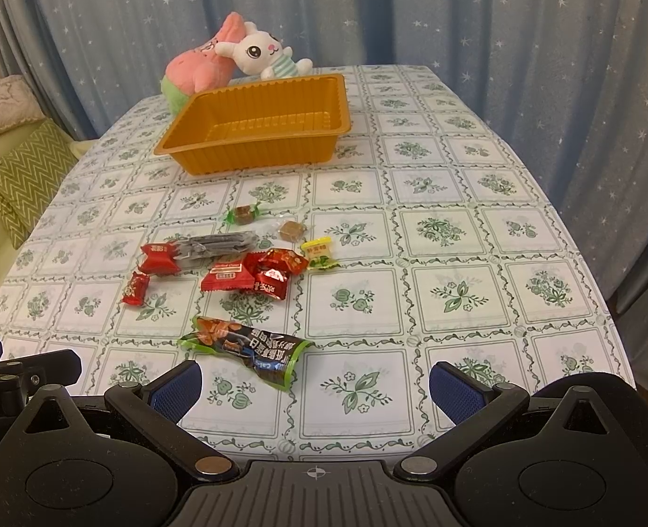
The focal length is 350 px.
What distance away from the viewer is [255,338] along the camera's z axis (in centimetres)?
27.7

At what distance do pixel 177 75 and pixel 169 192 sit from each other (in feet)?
1.022

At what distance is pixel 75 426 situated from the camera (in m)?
0.056

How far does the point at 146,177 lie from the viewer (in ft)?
1.692

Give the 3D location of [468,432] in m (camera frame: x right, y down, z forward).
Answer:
(0.031, 0.036, 0.064)

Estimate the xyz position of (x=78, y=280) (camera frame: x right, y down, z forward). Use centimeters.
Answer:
(-31.7, 1.9, 37.2)

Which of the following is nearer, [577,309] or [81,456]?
[81,456]

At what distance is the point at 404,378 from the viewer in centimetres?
26.3

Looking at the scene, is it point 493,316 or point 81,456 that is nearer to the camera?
point 81,456

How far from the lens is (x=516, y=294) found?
0.304 m

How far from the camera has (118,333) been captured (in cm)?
31.5

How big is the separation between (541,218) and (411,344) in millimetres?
248

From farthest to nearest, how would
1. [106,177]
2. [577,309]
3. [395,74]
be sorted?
[395,74], [106,177], [577,309]

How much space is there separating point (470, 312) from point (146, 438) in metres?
0.293

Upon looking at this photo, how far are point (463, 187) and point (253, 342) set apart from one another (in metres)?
0.325

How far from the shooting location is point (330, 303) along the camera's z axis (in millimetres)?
321

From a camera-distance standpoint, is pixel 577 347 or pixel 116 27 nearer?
pixel 577 347

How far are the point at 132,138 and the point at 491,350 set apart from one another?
74.3 cm

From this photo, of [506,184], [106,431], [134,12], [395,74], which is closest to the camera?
[106,431]

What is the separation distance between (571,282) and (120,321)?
0.482m

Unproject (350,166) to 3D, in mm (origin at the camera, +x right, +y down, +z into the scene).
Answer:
(37, -134, 471)

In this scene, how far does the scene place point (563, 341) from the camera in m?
0.263

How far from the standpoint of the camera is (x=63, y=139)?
3.678 ft
